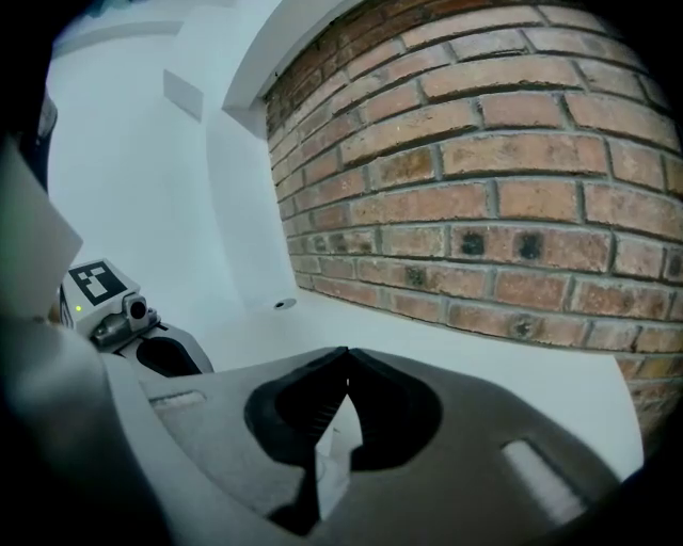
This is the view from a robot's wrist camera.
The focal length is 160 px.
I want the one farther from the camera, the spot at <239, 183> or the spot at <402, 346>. The spot at <239, 183> sits farther back.
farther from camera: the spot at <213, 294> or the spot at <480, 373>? The farther one is the spot at <213, 294>.
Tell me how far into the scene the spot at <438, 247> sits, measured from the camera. 22.5 cm, roughly.
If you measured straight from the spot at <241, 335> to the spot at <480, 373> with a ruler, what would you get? ~47.4 cm
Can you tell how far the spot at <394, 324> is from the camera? 29.9 cm.
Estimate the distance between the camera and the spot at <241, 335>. 34.0 cm.
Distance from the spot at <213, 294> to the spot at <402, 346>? My estimate is 52.7 cm.
